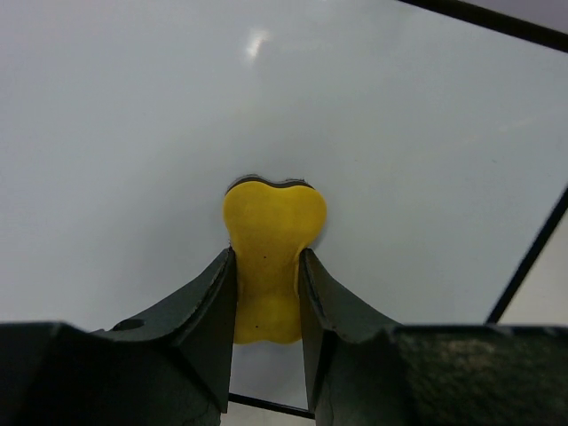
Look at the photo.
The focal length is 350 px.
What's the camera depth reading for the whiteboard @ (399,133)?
15.5 cm
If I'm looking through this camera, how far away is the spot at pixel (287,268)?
13.9 cm
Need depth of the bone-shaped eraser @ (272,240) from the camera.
13.6 cm
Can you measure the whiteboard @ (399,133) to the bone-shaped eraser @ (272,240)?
7.5 cm
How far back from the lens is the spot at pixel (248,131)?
15.5 cm
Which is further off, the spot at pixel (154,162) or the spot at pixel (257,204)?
the spot at pixel (154,162)
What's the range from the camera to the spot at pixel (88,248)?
17.5 cm
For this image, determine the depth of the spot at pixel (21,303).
18.0 cm
